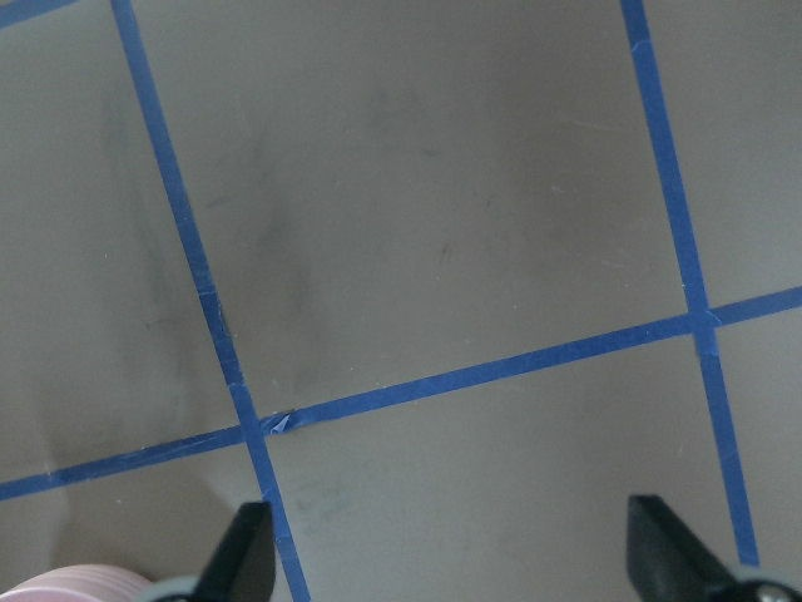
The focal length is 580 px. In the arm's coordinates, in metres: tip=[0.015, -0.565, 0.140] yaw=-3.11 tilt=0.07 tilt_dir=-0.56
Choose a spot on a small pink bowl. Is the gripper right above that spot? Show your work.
Small pink bowl: at (82, 582)
Spot straight below the gripper: (446, 398)
Error right in the image ~ -0.177 m
Error up in the image ~ -0.079 m
Image right, in the arm's axes = (cos(yaw), sin(yaw)) = (cos(-3.11), sin(-3.11)) = (-1.000, -0.032)
Image up, in the arm's axes = (-sin(yaw), cos(yaw)) = (0.032, -1.000)
Move = error right * image right + error up * image up = -0.177 * (-1.000, -0.032) + (-0.079) * (0.032, -1.000) = (0.174, 0.085) m
Target = tip + move = (0.015, -0.565) + (0.174, 0.085) = (0.189, -0.480) m
Distance to move = sqrt(0.174**2 + 0.085**2) = 0.194 m
Lined up (within 0.02 m)? 0.194 >= 0.02, so no
